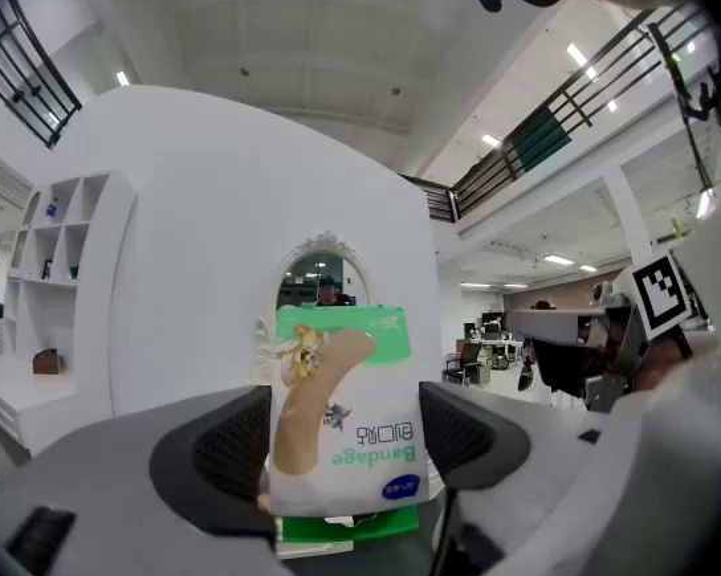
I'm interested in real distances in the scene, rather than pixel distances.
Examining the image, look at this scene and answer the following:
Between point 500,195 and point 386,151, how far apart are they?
3.466 metres

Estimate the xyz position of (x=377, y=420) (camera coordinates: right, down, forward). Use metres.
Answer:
(0.010, 0.071, 0.096)

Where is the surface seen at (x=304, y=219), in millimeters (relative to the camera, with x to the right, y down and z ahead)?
(-298, -370, 1006)

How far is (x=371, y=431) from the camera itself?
93 millimetres

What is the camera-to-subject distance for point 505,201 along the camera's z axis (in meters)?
2.446

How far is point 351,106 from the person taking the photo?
12.351ft

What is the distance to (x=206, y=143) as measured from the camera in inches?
35.94

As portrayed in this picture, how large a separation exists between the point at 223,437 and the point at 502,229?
3543mm

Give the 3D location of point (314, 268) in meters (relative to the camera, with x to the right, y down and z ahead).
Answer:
(-0.233, -0.102, 0.999)

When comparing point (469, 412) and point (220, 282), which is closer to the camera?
point (469, 412)

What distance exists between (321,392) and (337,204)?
3.680 feet

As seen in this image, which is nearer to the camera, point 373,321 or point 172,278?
point 373,321

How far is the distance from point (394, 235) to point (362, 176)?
439 millimetres

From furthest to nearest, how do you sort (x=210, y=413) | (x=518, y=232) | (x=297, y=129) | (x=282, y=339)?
(x=518, y=232)
(x=297, y=129)
(x=282, y=339)
(x=210, y=413)

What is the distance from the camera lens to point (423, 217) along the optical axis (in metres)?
1.254

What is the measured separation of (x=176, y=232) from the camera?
803 millimetres

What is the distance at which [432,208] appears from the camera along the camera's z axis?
3.464 m

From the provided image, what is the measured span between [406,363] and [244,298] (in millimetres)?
943

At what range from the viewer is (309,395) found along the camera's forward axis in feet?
0.321

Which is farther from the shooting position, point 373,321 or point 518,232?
point 518,232

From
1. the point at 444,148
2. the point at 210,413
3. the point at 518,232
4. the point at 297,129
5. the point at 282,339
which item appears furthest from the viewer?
the point at 444,148

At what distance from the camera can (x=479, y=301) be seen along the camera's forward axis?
19.317 feet

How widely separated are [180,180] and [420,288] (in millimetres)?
1584
